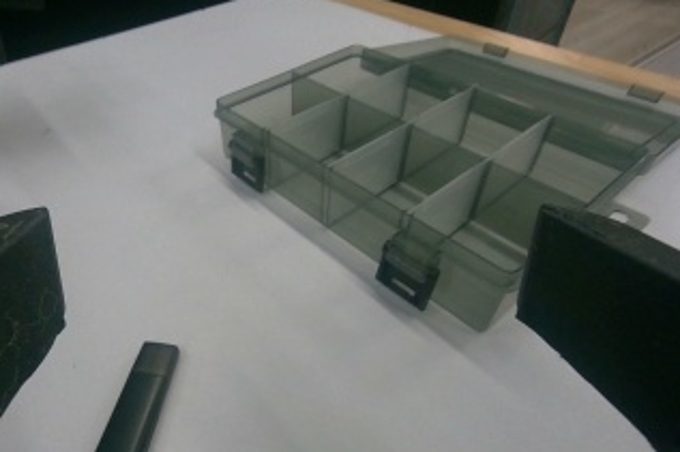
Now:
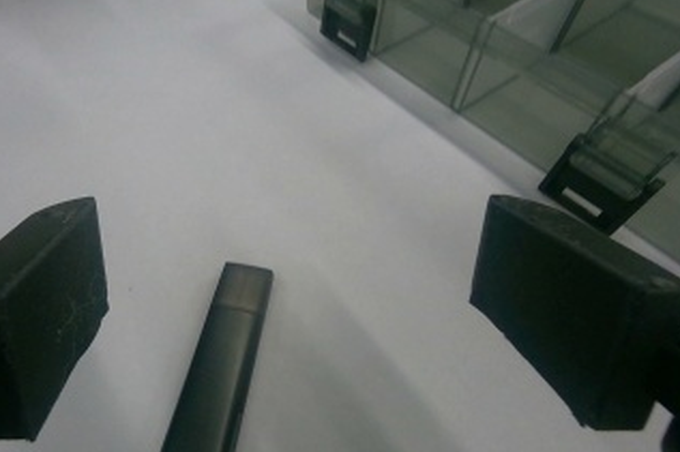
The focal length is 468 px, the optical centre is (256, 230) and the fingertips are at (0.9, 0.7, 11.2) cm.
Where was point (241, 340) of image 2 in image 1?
[150, 395]
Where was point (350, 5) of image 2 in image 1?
[246, 155]
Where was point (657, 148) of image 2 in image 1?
[430, 248]
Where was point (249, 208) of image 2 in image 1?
[167, 303]
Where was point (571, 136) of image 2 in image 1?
[383, 242]
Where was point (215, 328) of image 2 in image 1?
[131, 390]
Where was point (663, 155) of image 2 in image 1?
[434, 252]
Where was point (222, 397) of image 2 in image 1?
[131, 436]
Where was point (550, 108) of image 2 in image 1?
[373, 223]
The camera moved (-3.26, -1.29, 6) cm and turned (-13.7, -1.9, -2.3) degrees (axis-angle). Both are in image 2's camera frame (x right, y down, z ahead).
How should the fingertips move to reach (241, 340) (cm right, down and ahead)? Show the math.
In image 1: (150, 395)
Lens distortion: small
With the camera's turn undone = (150, 395) rotated by (13.7, 1.9, 2.3) degrees = (167, 272)
Parallax in x = 167 - 241 = -74 px
Pixels from centre = 167 - 256 = -89 px
Depth = (focal length × move right - pixels from centre × move ahead) / parallax = (468 × (-3.26) - (-89) × 6) / (-74) = (-1525.68 - (-534)) / (-74) = -991.68 / (-74) = 13.4 cm
Right of the camera = (x - centre x) × depth / focal length = (241 - 256) × 13.4 / 468 = -0.4 cm
Down from the camera = (y - centre y) × depth / focal length = (340 - 230) × 13.4 / 468 = 3.1 cm
Offset = (right, down, depth) - fingertips = (-0.4, 3.1, 13.4) - (0.9, 0.7, 11.2) = (-1.3, 2.4, 2.2) cm
Would closing now pinch that exact spot? no
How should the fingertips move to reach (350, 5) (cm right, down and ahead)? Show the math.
In image 1: (246, 155)
Lens distortion: small
With the camera's turn undone = (246, 155) rotated by (13.7, 1.9, 2.3) degrees = (267, 33)
Parallax in x = 267 - 350 = -83 px
Pixels from centre = 267 - 256 = 11 px
Depth = (focal length × move right - pixels from centre × move ahead) / parallax = (468 × (-3.26) - 11 × 6) / (-83) = (-1525.68 - 66) / (-83) = -1591.68 / (-83) = 19.2 cm
Right of the camera = (x - centre x) × depth / focal length = (350 - 256) × 19.2 / 468 = 3.9 cm
Down from the camera = (y - centre y) × depth / focal length = (5 - 230) × 19.2 / 468 = -9.2 cm
Offset = (right, down, depth) - fingertips = (3.9, -9.2, 19.2) - (0.9, 0.7, 11.2) = (3.0, -9.9, 8.0) cm
Would closing now pinch that exact spot? no
